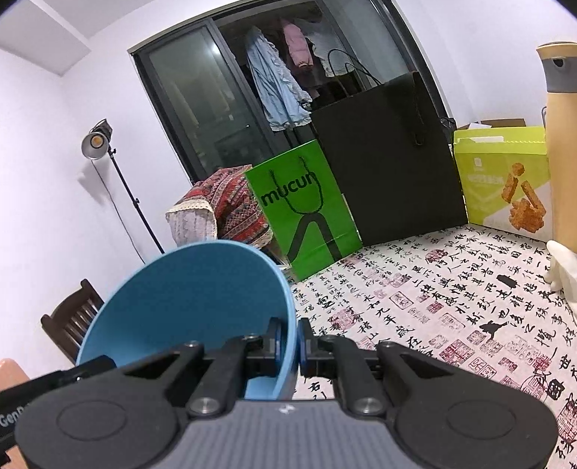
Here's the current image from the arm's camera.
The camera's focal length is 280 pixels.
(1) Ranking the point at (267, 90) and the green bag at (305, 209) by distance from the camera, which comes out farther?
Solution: The point at (267, 90)
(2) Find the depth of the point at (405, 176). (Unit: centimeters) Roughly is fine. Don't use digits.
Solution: Fifty-four centimetres
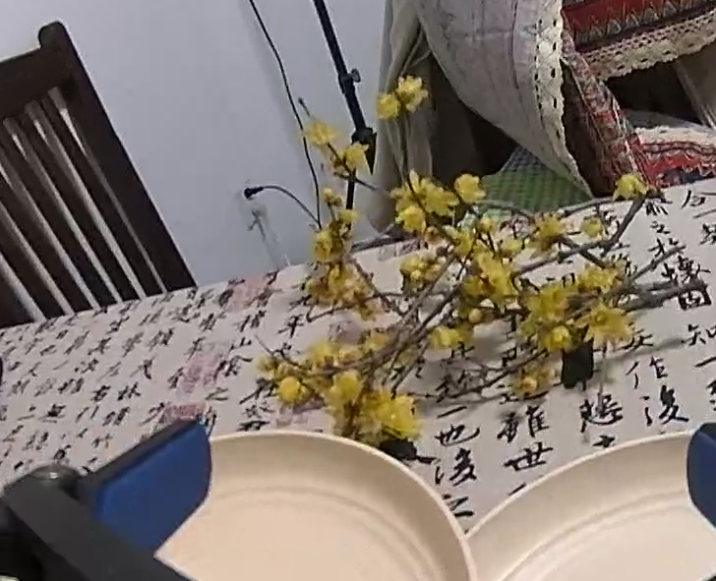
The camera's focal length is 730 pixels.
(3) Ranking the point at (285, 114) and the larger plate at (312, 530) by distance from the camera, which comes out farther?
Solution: The point at (285, 114)
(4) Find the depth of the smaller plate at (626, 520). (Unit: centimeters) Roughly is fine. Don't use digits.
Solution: Twenty-six centimetres
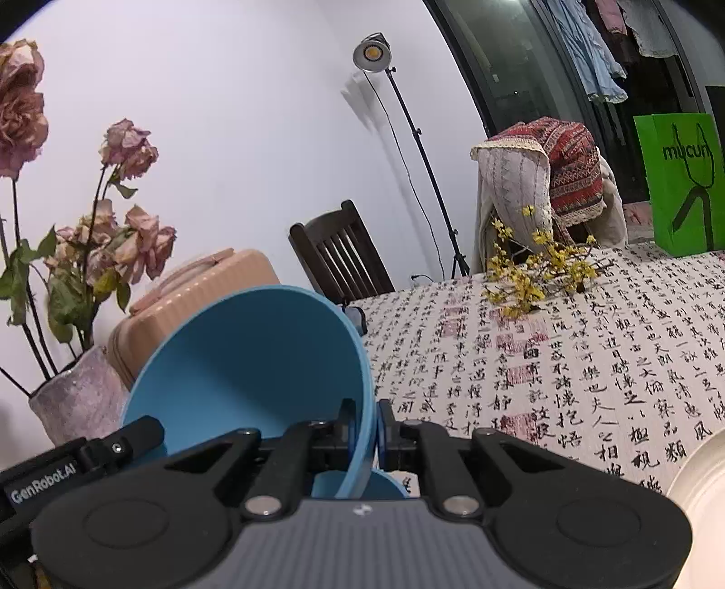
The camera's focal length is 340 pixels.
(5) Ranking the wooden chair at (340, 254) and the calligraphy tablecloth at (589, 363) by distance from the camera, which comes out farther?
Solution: The wooden chair
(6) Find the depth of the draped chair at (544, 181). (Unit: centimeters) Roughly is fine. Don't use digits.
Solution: Eighty-six centimetres
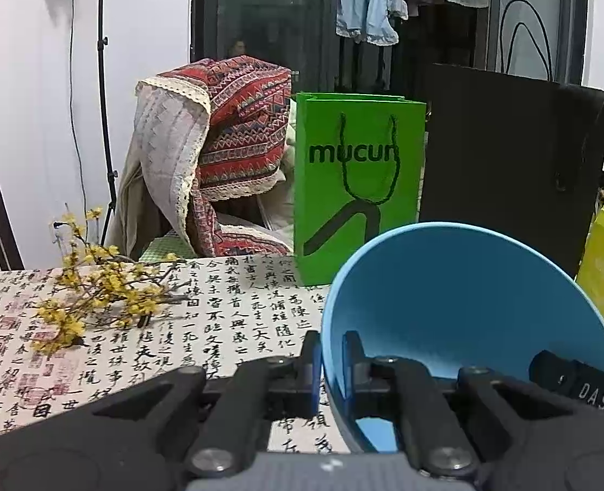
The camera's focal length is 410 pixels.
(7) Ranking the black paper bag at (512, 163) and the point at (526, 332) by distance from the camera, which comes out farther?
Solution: The black paper bag at (512, 163)
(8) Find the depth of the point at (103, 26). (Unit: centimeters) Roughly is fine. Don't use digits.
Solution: One hundred forty centimetres
